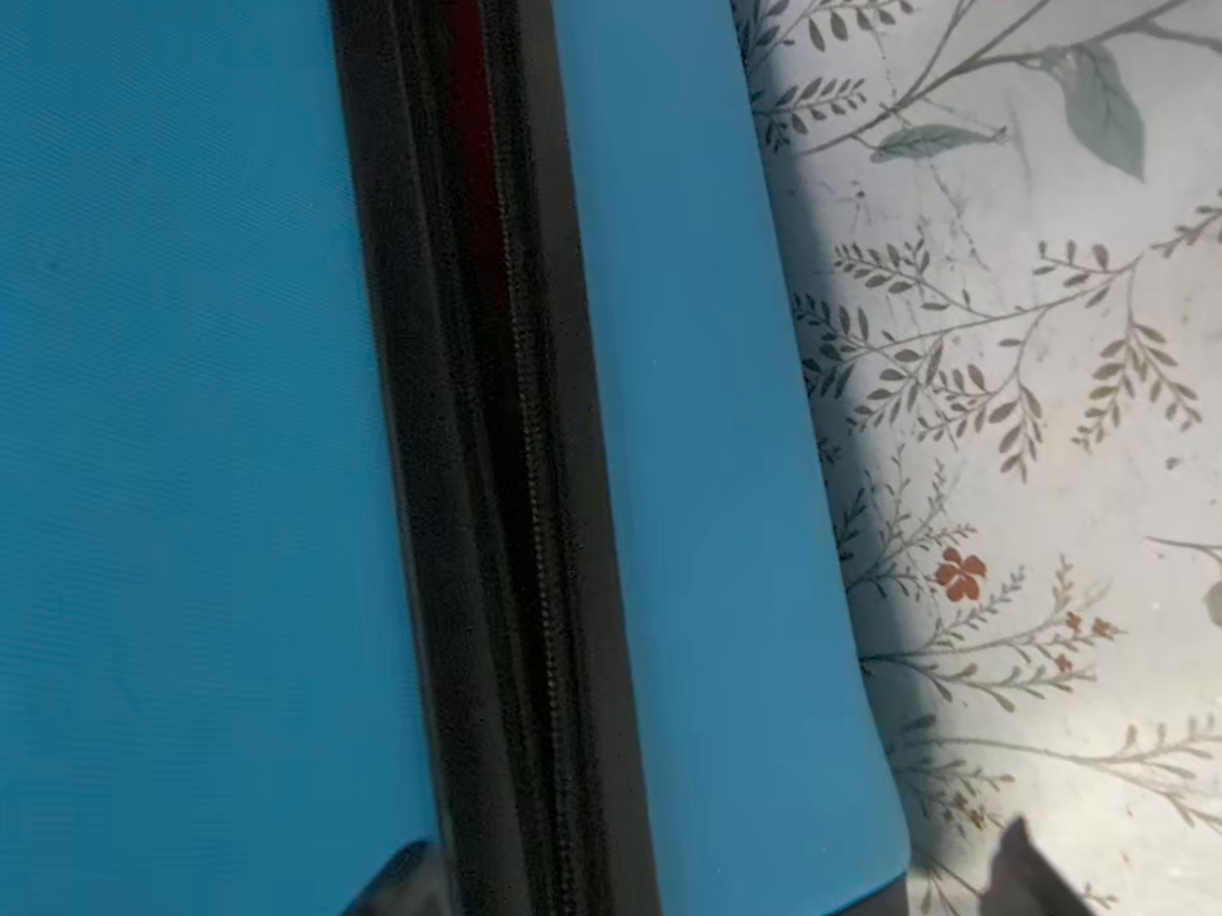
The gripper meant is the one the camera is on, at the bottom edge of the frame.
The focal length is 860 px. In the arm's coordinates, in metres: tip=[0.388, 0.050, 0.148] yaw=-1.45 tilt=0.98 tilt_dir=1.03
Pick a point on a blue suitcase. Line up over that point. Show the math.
Blue suitcase: at (300, 536)
Spot straight below the gripper: (711, 893)
Error right in the image: about -0.088 m
Error up in the image: about 0.033 m
Image right, in the arm's axes = (cos(yaw), sin(yaw)) = (cos(-1.45), sin(-1.45)) = (0.121, -0.993)
Image up, in the arm's axes = (-sin(yaw), cos(yaw)) = (0.993, 0.121)
Move = error right * image right + error up * image up = -0.088 * (0.121, -0.993) + 0.033 * (0.993, 0.121) = (0.022, 0.091) m
Goal = tip + move = (0.388, 0.050) + (0.022, 0.091) = (0.410, 0.141) m
Length of the move = sqrt(0.022^2 + 0.091^2) = 0.094 m
Lined up before moving (within 0.02 m)? 0.094 >= 0.02, so no
